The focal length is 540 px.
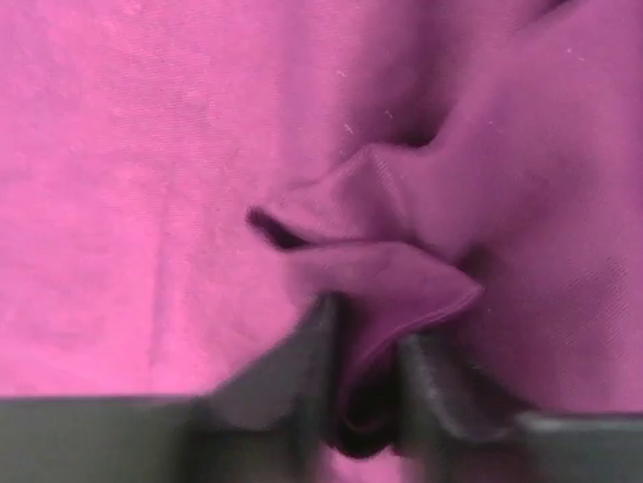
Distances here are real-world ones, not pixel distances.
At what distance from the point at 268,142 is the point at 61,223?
10.0 centimetres

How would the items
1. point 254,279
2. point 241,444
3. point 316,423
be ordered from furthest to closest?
point 254,279 → point 316,423 → point 241,444

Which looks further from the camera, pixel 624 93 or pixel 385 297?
pixel 385 297

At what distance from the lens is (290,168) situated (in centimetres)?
13.5

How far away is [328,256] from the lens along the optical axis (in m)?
0.124

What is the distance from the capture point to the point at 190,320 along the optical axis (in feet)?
0.586

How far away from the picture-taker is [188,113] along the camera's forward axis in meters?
0.149

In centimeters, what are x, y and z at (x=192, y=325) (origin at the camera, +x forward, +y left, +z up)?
(18.0, 4.2, -2.8)

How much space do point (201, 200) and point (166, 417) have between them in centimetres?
12.5

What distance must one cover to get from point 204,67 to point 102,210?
2.72 inches

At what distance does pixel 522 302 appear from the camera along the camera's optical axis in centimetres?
11.8

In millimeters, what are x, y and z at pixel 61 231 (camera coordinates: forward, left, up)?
(198, 92, 3)

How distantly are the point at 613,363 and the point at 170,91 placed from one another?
133mm

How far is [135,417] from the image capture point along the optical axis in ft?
0.113

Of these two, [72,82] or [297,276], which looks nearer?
[297,276]

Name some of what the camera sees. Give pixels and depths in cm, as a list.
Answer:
- cloth [382,274]: 12.0 cm

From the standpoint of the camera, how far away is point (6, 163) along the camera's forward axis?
0.194m

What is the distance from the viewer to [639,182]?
4.11 inches
